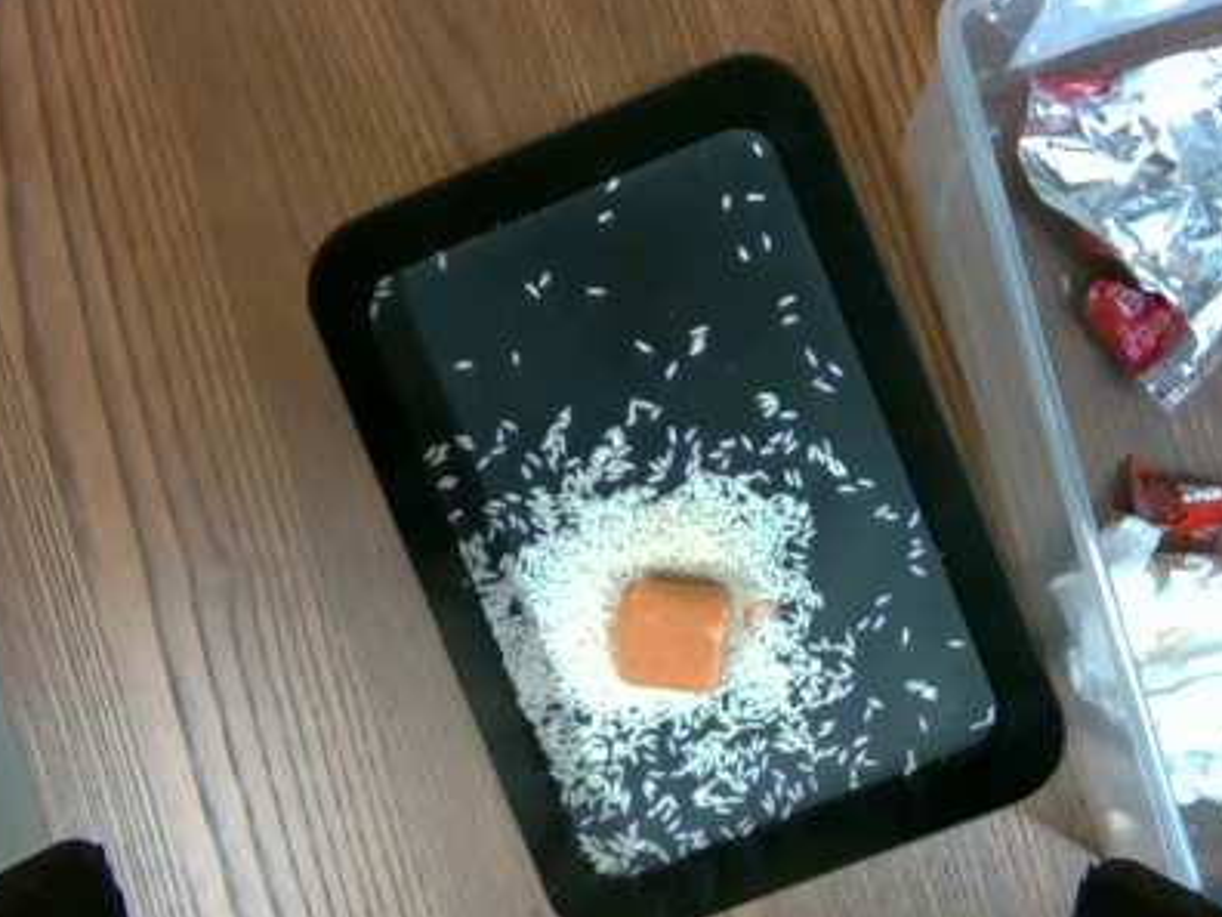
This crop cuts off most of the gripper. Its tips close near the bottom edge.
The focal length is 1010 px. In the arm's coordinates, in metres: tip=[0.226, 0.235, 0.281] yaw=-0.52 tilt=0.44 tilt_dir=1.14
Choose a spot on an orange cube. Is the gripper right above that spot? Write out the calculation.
Orange cube: at (674, 615)
Going straight down, the gripper lands at: (628, 626)
Gap right in the picture ≈ 0.016 m
Gap up in the picture ≈ 0.004 m
Picture right, in the arm's axes = (cos(yaw), sin(yaw)) = (cos(-0.52), sin(-0.52)) = (0.868, -0.497)
Picture up, in the arm's axes = (-sin(yaw), cos(yaw)) = (0.497, 0.868)
Move = gap right × picture right + gap up × picture up = 0.016 × (0.868, -0.497) + 0.004 × (0.497, 0.868) = (0.016, -0.004) m
Goal = tip + move = (0.226, 0.235) + (0.016, -0.004) = (0.242, 0.231) m
Distance to move = √(0.016² + (-0.004)²) = 0.016 m
Lined up (within 0.02 m)? 0.016 < 0.02, so yes
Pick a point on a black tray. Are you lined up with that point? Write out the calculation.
Black tray: at (742, 94)
Going straight down, the gripper lands at: (628, 626)
Gap right in the picture ≈ 0.041 m
Gap up in the picture ≈ 0.195 m
Picture right, in the arm's axes = (cos(yaw), sin(yaw)) = (cos(-0.52), sin(-0.52)) = (0.868, -0.497)
Picture up, in the arm's axes = (-sin(yaw), cos(yaw)) = (0.497, 0.868)
Move = gap right × picture right + gap up × picture up = 0.041 × (0.868, -0.497) + 0.195 × (0.497, 0.868) = (0.133, 0.149) m
Goal = tip + move = (0.226, 0.235) + (0.133, 0.149) = (0.359, 0.384) m
Distance to move = √(0.133² + 0.149²) = 0.200 m
Lined up (within 0.02 m)? 0.200 ≥ 0.02, so no
